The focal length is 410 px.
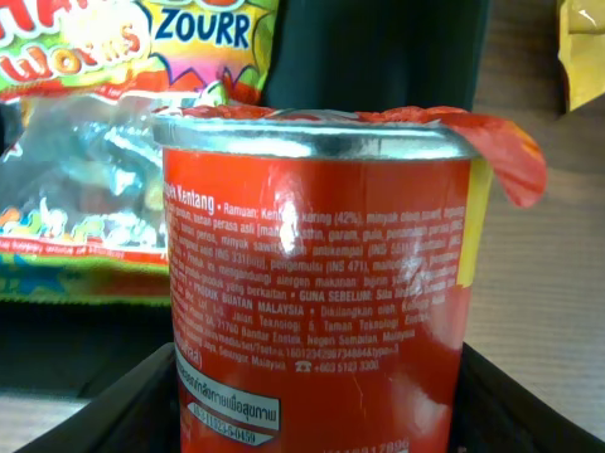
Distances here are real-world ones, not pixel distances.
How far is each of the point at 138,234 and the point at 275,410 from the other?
128 mm

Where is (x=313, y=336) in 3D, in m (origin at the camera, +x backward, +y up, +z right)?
(-0.061, -0.017, 0.002)

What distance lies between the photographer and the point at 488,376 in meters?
0.073

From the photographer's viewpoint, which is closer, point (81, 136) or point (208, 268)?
point (208, 268)

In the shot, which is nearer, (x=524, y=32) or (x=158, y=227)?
(x=158, y=227)

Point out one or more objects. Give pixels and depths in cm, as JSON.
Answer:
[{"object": "can", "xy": [311, 252], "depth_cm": 5.8}, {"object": "bag", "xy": [72, 189], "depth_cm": 16.5}]

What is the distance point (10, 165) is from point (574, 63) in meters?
0.240

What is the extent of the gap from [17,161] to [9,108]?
2.6 cm

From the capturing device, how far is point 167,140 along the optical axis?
6.4cm

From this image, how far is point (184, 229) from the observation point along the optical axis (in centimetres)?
6.7

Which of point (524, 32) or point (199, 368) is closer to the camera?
point (199, 368)

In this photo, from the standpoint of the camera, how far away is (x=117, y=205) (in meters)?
0.168

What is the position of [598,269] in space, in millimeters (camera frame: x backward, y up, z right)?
(-224, -24, 165)

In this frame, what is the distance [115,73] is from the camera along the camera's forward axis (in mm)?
158

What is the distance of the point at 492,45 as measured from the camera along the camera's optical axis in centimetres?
20.2

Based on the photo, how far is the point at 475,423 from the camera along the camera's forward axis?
72mm

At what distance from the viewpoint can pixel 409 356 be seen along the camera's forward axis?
66mm

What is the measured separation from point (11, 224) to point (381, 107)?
0.558 feet
